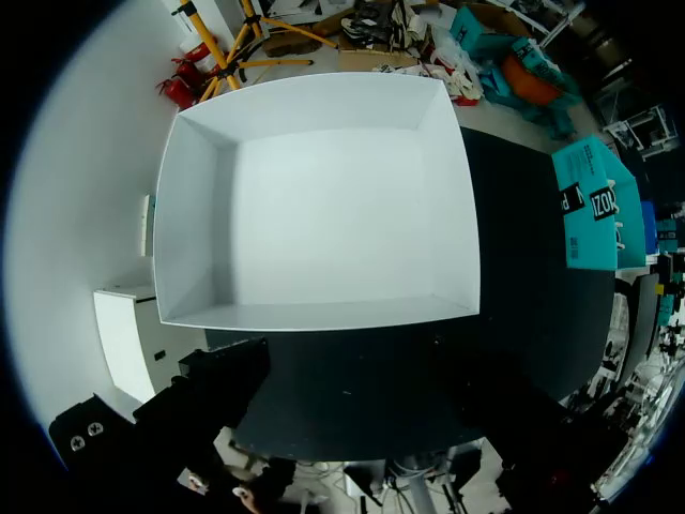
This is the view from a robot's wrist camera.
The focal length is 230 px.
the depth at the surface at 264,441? It's roughly 34.9 cm from the lens.
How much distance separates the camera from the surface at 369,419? 34.8 cm from the camera.
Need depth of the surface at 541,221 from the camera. 34.8 cm from the camera.
